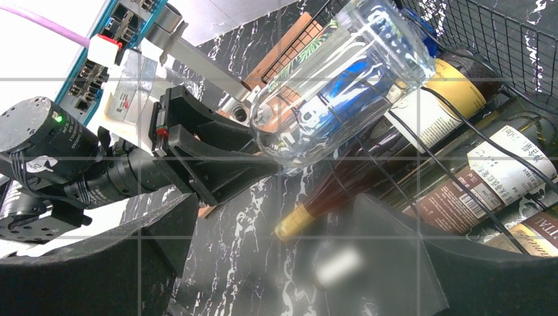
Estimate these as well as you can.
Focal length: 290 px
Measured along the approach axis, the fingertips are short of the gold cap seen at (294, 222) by 11.0 cm.
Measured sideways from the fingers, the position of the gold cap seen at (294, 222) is 2.4 cm to the right.
